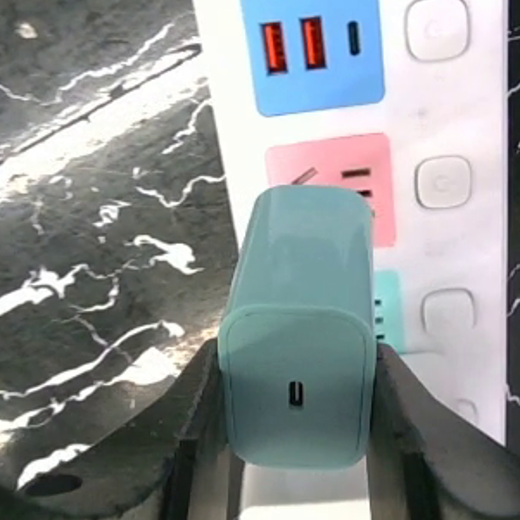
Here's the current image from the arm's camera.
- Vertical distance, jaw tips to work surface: 0.08 metres
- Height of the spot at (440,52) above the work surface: 0.03 metres
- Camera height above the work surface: 0.21 metres
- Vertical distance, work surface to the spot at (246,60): 0.03 metres
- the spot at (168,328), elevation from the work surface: 0.00 metres
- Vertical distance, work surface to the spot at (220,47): 0.03 metres
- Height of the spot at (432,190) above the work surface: 0.03 metres
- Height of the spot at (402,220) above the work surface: 0.03 metres
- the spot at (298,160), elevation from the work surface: 0.03 metres
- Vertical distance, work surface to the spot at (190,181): 0.00 metres
